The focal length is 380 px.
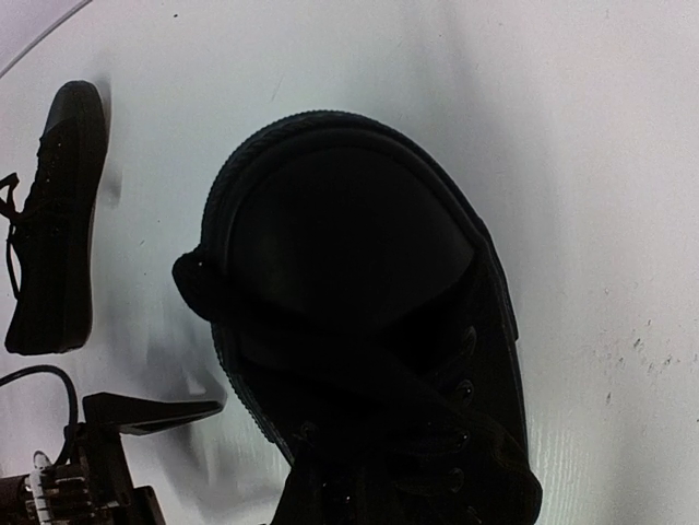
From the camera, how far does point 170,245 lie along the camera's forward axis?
25.0cm

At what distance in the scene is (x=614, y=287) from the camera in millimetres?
165

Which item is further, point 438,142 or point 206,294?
point 438,142

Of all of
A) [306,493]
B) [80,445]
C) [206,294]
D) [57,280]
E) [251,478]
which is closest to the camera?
[306,493]

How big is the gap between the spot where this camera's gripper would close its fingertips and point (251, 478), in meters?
0.174

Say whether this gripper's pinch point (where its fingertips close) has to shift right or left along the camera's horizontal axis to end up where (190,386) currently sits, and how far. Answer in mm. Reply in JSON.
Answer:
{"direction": "left", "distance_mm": 108}

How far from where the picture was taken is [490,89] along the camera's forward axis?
0.189m

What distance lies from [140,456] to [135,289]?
14.3 centimetres

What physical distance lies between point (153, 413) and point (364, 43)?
0.265 meters

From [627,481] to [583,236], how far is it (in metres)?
0.151

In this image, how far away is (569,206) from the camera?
0.573 feet

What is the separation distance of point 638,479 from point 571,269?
0.140 meters

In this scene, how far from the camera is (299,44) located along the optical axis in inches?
8.94

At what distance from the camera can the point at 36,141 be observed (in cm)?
33.2

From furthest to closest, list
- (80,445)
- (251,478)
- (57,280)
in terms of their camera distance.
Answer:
1. (57,280)
2. (251,478)
3. (80,445)

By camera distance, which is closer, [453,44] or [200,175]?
[453,44]

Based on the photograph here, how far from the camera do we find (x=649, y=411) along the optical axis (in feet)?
0.501

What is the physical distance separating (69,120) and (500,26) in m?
0.338

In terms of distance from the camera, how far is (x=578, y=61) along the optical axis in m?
0.172

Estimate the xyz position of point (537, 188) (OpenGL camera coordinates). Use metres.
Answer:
(0.105, 0.040, -0.180)

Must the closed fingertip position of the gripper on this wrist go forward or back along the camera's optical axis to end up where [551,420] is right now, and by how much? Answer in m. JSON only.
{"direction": "forward", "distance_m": 0.078}

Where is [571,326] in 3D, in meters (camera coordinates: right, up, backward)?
(0.122, -0.033, -0.172)

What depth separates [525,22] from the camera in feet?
0.598

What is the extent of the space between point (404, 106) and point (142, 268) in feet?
0.711

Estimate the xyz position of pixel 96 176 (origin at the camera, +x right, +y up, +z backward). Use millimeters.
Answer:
(-214, 75, -275)

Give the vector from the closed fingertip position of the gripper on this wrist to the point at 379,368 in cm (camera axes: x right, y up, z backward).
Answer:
(0.9, 2.0, -1.3)

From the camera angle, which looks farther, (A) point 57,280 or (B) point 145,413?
(A) point 57,280
